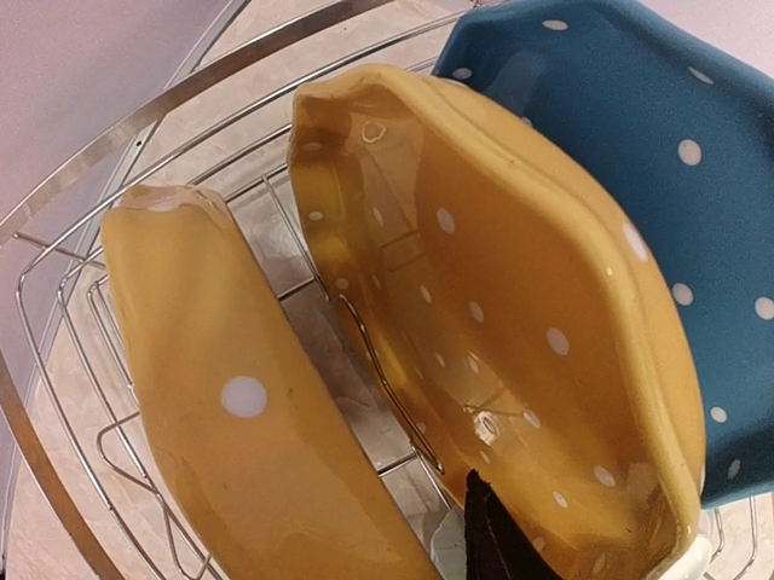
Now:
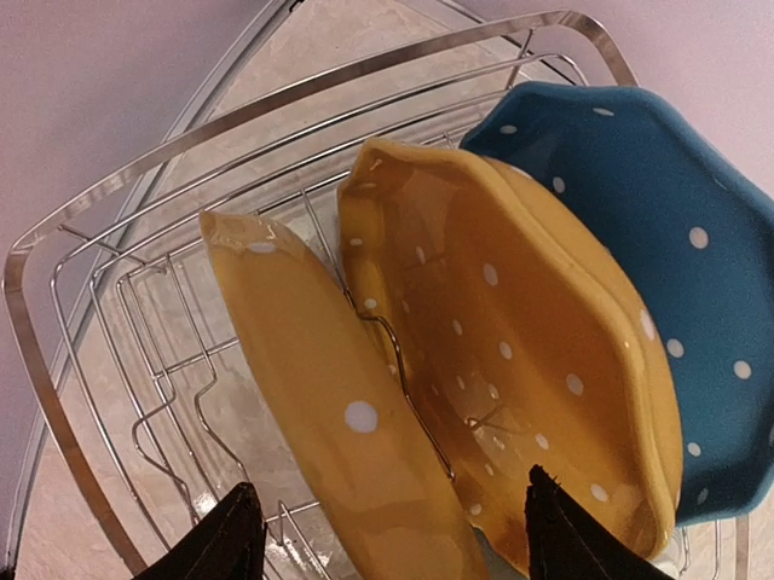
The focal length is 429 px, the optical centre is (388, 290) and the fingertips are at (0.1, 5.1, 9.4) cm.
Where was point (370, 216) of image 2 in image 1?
[325, 184]
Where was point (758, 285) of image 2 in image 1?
[765, 189]
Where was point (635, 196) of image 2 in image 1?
[615, 117]
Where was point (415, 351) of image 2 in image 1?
[396, 331]
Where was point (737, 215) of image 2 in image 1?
[725, 109]
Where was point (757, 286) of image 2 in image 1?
[764, 192]
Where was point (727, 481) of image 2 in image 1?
[762, 449]
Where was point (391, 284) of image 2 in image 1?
[362, 260]
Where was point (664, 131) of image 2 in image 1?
[623, 26]
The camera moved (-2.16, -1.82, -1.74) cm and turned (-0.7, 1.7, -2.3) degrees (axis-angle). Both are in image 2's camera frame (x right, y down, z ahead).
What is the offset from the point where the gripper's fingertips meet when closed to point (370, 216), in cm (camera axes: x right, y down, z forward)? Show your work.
Same point in image 1: (325, 184)
Lens distortion: small
With the camera's turn undone = (325, 184) rotated by (0.7, -1.7, 2.3) degrees = (316, 175)
Shift in x = 316 − 370 = -54 px
Pixels from centre = 316 − 388 = -72 px
Depth = (focal length × move right − pixels from centre × move ahead) ÷ shift = (429 × (-2.16) − (-72) × (-1.74)) ÷ (-54) = (-926.64 − 125.28) ÷ (-54) = -1051.92 ÷ (-54) = 19.5 cm
Right of the camera = (x − centre x) × depth ÷ focal length = (370 − 388) × 19.5 ÷ 429 = -0.8 cm
Down from the camera = (y − centre y) × depth ÷ focal length = (216 − 290) × 19.5 ÷ 429 = -3.4 cm
Offset = (right, down, depth) − fingertips = (-0.8, -3.4, 19.5) − (0.1, 5.1, 9.4) = (-0.9, -8.5, 10.1) cm
If I closed now, would that point be between the fingertips? no
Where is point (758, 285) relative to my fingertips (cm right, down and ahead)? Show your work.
Same point in image 1: (765, 189)
Lens distortion: too large to triangulate
Depth ≈ 8.7 cm
Right of the camera ≈ 10.2 cm
Down from the camera ≈ -0.1 cm
Offset = (right, down, depth) − fingertips = (10.2, -0.1, 8.7) − (0.1, 5.1, 9.4) = (10.1, -5.2, -0.7) cm
If I closed now, would that point be between the fingertips? no
